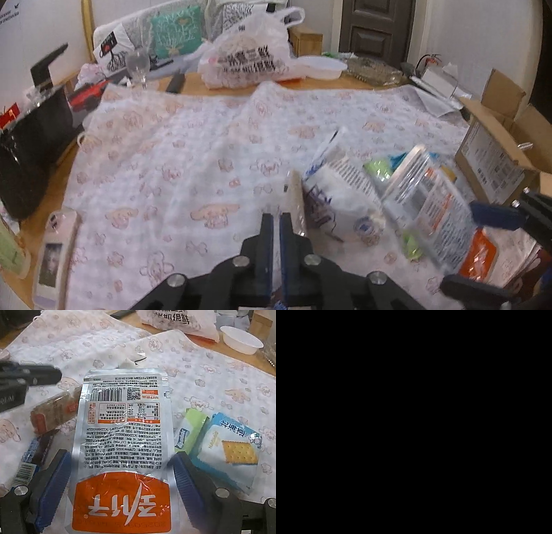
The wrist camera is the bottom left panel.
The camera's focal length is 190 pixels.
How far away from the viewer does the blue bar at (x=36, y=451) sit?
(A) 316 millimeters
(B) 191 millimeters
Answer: (B) 191 millimeters
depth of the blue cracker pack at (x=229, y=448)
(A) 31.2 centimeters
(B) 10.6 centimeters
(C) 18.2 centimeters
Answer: (C) 18.2 centimeters
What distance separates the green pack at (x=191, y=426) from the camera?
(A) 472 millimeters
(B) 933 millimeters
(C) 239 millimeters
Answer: (C) 239 millimeters
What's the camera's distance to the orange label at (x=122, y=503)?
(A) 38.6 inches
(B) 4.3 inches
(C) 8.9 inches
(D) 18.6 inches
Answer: (B) 4.3 inches
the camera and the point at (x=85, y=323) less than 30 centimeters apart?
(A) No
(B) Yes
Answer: (A) No
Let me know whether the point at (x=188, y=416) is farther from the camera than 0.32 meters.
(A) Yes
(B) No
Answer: (B) No
